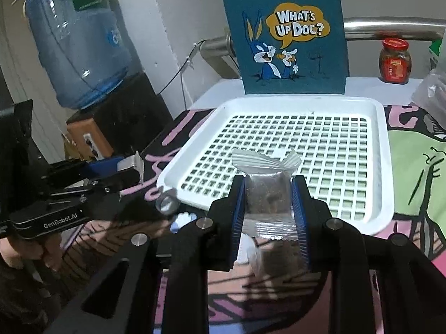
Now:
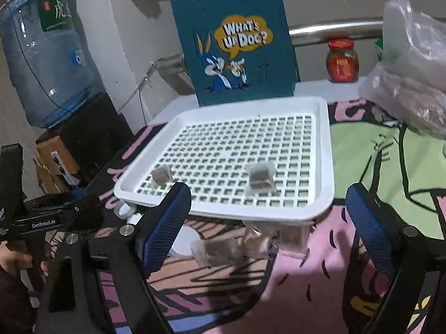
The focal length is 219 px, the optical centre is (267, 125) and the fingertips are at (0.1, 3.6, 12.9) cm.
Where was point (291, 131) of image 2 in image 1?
[347, 133]
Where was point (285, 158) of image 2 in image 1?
[342, 164]
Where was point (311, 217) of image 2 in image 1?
[374, 233]
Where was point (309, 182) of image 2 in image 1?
[366, 193]
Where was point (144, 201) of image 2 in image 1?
[188, 198]
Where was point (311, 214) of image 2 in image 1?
[374, 229]
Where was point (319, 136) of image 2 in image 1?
[378, 144]
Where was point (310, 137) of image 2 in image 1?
[366, 142]
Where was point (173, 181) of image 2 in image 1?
[223, 178]
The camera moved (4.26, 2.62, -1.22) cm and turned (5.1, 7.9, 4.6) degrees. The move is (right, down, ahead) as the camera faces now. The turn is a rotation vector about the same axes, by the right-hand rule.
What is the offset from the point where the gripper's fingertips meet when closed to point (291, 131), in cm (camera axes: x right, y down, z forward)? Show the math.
Match in image 1: (347, 133)
Lens distortion: too large to triangulate
Depth by eye ≈ 35.4 cm
Right of the camera = (x - centre x) · depth / focal length = (291 - 267) · 35.4 / 219 = 3.9 cm
Down from the camera = (y - centre y) · depth / focal length = (131 - 125) · 35.4 / 219 = 1.0 cm
From the fingertips = (right, down, depth) - fingertips = (3.9, 1.0, 35.4) - (0.1, 3.6, 12.9) = (3.8, -2.6, 22.5) cm
Between the fingers? no
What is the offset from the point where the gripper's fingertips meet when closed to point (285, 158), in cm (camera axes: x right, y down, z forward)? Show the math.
Match in image 1: (342, 164)
Lens distortion: too large to triangulate
Depth by eye ≈ 30.4 cm
Right of the camera = (x - centre x) · depth / focal length = (285 - 267) · 30.4 / 219 = 2.5 cm
Down from the camera = (y - centre y) · depth / focal length = (158 - 125) · 30.4 / 219 = 4.6 cm
From the fingertips = (right, down, depth) - fingertips = (2.5, 4.6, 30.4) - (0.1, 3.6, 12.9) = (2.4, 1.0, 17.5) cm
Between the fingers? no
